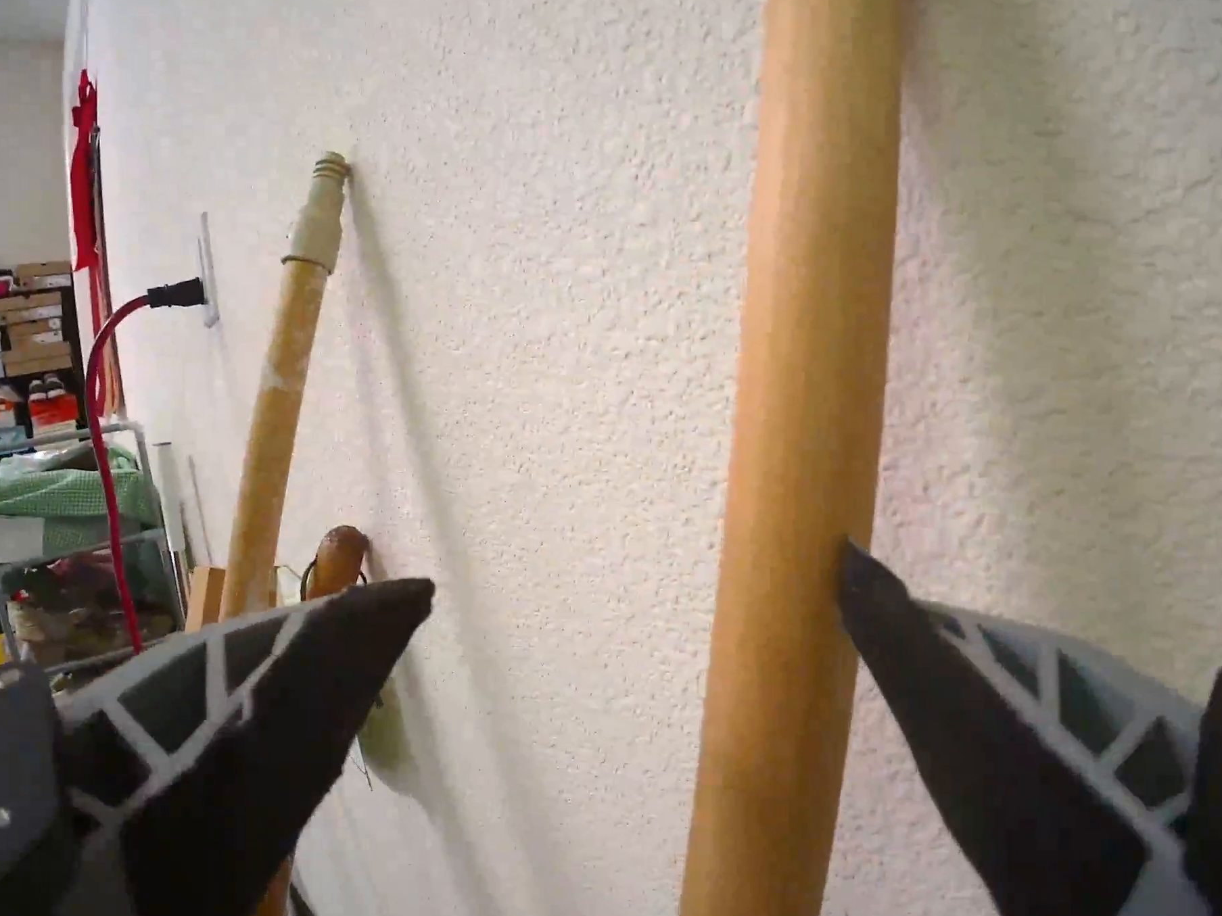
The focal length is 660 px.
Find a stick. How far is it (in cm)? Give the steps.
Location: (813, 355)
Edge pixels: (732, 452), (876, 467)
Size in the image = √((876 − 732)² + (467 − 452)²) = 145 px
Real size ≈ 2.9 cm
Depth = focal length × real size ÷ size in the image = 660 × 2.9 ÷ 145 = 13.2 cm
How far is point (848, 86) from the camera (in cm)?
12.6
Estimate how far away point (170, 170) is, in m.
0.778
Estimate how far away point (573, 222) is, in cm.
25.0
